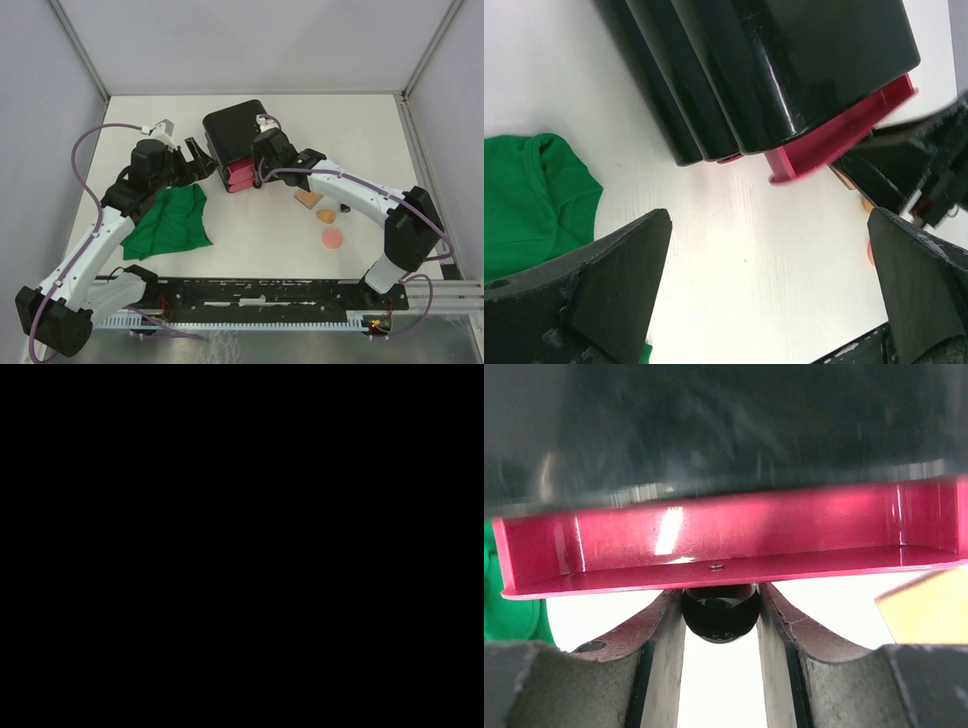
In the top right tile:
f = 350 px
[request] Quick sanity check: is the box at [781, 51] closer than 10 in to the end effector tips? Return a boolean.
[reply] True
